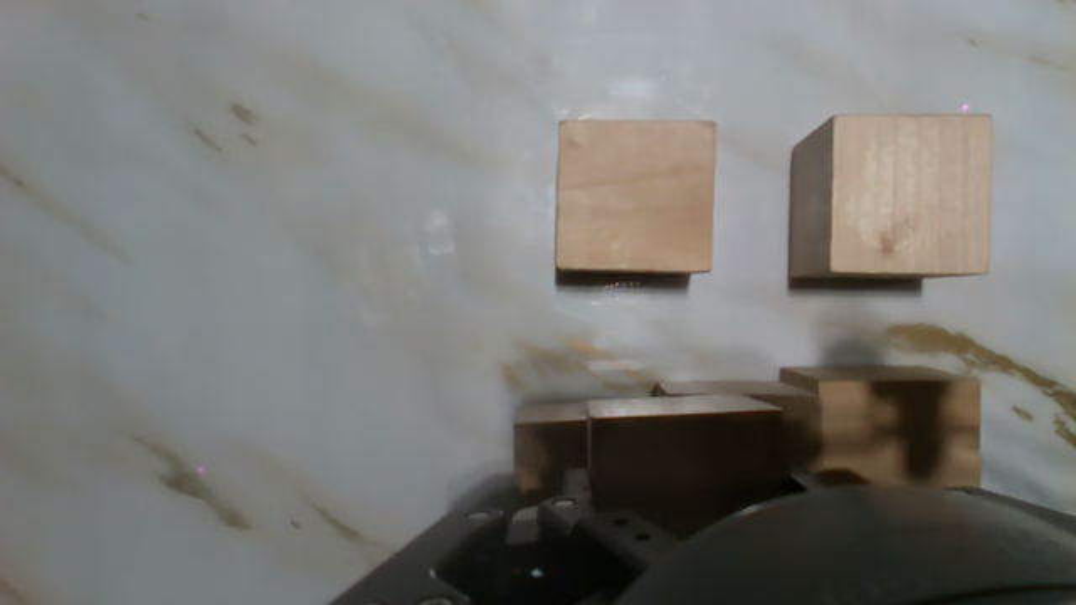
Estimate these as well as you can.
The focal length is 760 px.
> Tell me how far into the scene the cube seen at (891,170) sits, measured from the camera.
0.238 m.
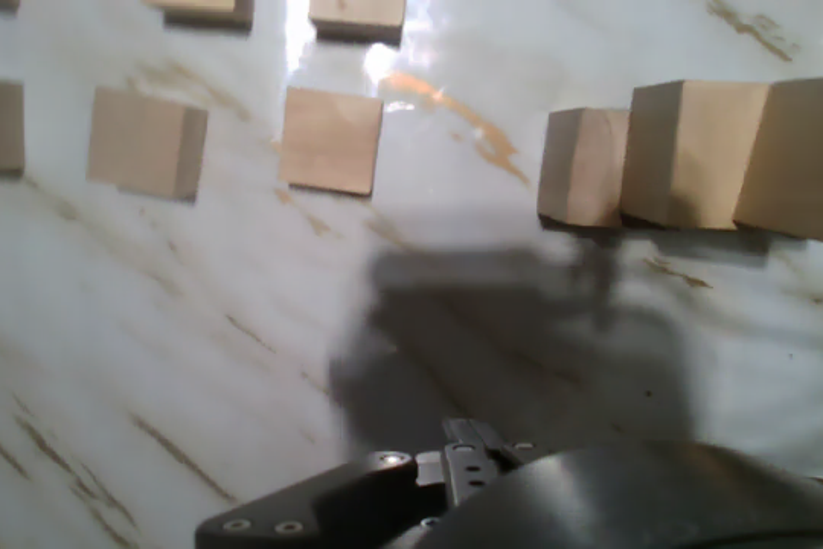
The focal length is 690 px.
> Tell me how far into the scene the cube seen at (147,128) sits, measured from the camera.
0.361 m.
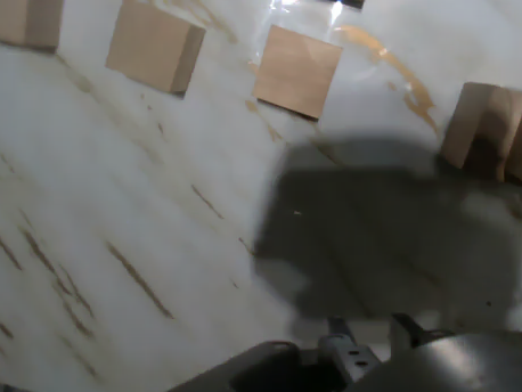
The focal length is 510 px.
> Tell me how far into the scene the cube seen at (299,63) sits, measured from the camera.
0.350 m.
